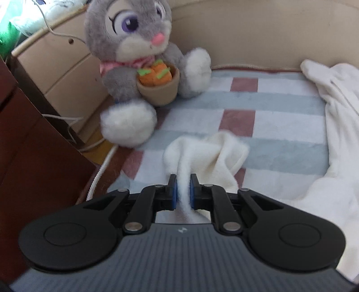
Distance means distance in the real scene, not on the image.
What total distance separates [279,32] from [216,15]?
14.9 centimetres

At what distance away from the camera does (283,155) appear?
225 millimetres

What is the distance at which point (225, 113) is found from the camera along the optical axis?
31.8 cm

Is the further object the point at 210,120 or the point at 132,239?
the point at 210,120

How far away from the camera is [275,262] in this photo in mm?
40

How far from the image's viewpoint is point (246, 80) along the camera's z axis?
1.202 ft

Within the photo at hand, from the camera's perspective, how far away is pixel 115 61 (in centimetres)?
27.0

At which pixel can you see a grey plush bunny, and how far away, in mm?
[139,63], 280 mm

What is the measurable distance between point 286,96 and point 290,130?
0.10 meters

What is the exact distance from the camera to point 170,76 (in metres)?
0.29

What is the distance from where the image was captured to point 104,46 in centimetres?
24.1

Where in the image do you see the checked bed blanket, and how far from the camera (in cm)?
(280, 125), 25.8 cm

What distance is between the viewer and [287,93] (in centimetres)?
29.9

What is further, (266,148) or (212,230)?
(266,148)

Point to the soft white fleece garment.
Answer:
(208,150)

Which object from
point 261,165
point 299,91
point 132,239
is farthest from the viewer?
point 299,91

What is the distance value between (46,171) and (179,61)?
0.31 m

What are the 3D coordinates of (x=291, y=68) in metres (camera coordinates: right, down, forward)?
(0.276, -0.204, 0.321)

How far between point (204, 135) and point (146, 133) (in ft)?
0.36

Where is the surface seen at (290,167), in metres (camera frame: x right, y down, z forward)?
(0.159, 0.026, 0.210)
